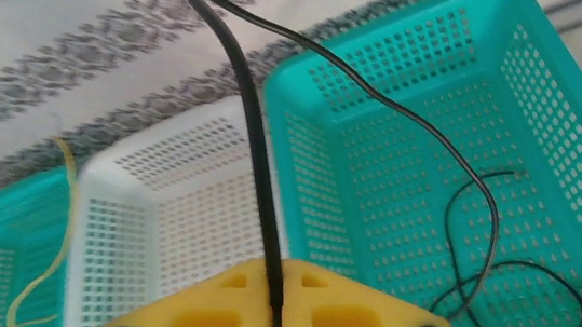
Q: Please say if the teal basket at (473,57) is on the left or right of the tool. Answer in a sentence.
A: To line up with the teal basket at (473,57), the gripper must shift right.
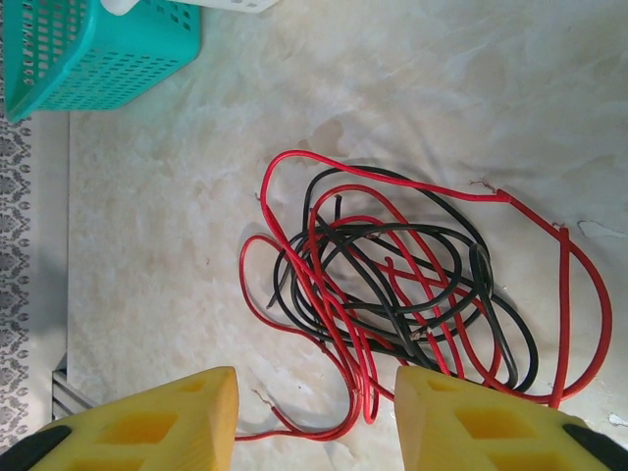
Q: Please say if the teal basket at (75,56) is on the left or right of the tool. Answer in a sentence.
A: To line up with the teal basket at (75,56), the gripper must shift left.
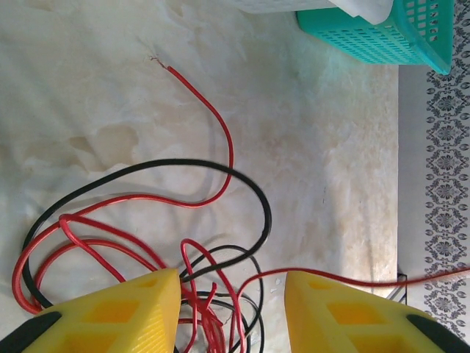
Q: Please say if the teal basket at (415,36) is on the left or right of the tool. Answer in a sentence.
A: To line up with the teal basket at (415,36), the gripper must shift right.
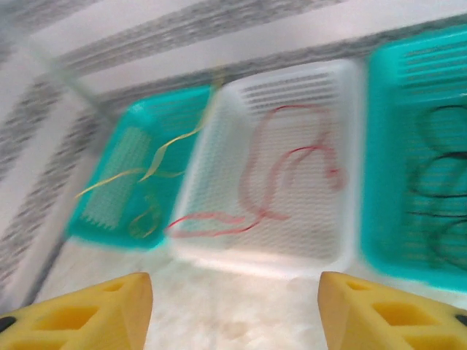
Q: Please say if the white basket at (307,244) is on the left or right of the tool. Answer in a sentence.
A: To line up with the white basket at (307,244), the gripper must shift right.
